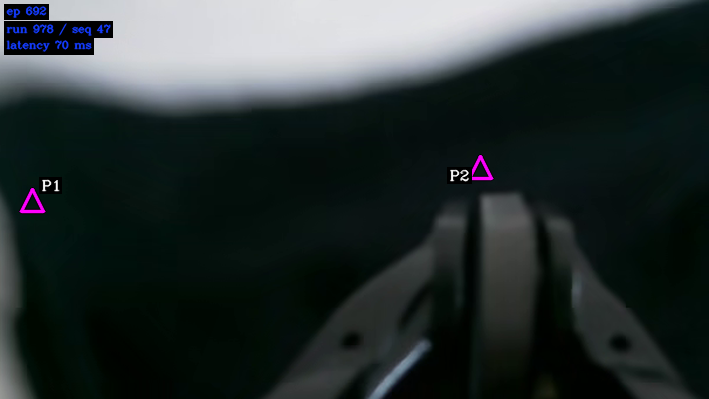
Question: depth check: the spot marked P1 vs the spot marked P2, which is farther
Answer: The spot marked P1.

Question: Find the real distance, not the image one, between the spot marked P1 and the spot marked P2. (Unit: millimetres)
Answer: Approx. 140 mm.

